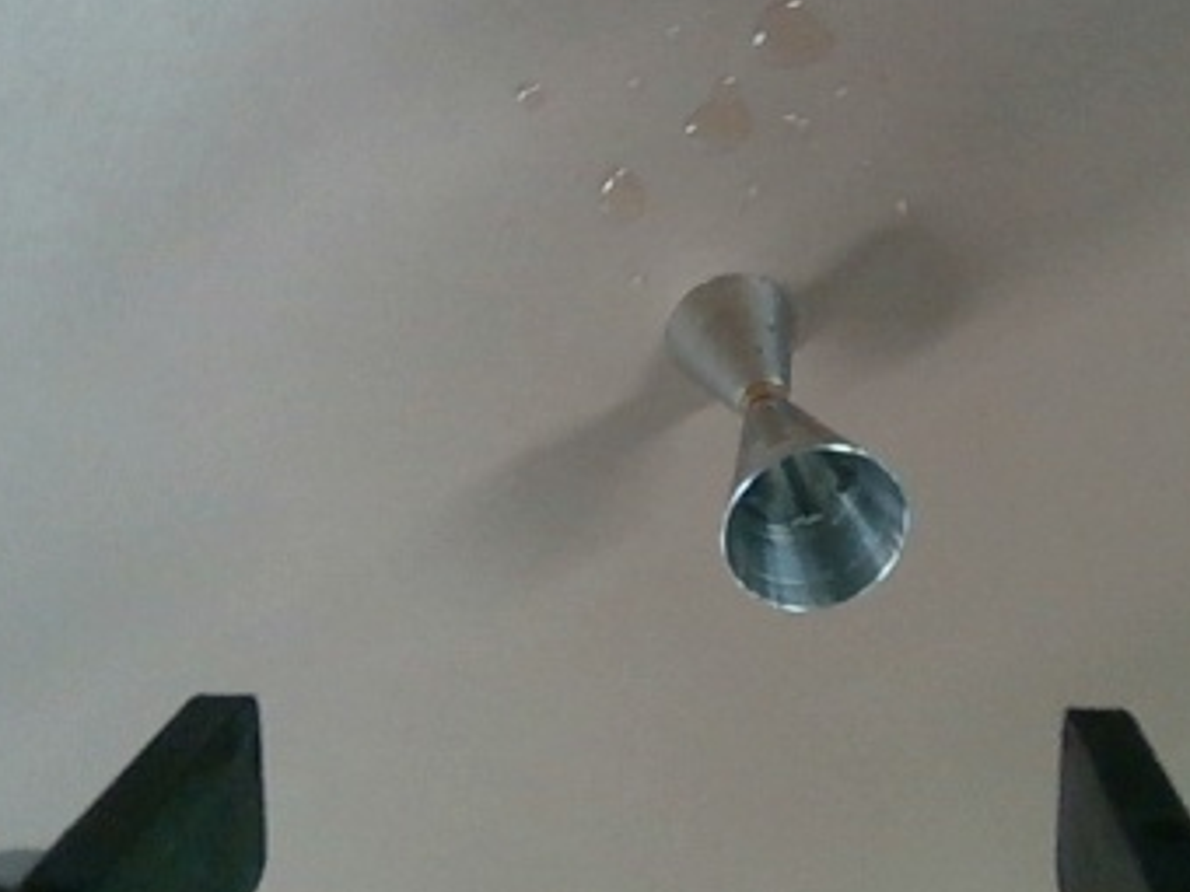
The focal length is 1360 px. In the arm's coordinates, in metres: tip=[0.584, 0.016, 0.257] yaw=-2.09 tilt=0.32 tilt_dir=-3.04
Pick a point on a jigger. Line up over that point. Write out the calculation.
Jigger: at (817, 515)
Where the gripper would land: (544, 172)
Offset right in the image ~ 0.063 m
Offset up in the image ~ -0.076 m
Image right, in the arm's axes = (cos(yaw), sin(yaw)) = (cos(-2.09), sin(-2.09)) = (-0.496, -0.868)
Image up, in the arm's axes = (-sin(yaw), cos(yaw)) = (0.868, -0.496)
Move = offset right * image right + offset up * image up = 0.063 * (-0.496, -0.868) + (-0.076) * (0.868, -0.496) = (-0.097, -0.017) m
New position = tip + move = (0.584, 0.016) + (-0.097, -0.017) = (0.487, -0.001) m
Distance to move = sqrt((-0.097)**2 + (-0.017)**2) = 0.098 m
Lined up to begin with (within 0.02 m)? 0.098 >= 0.02, so no
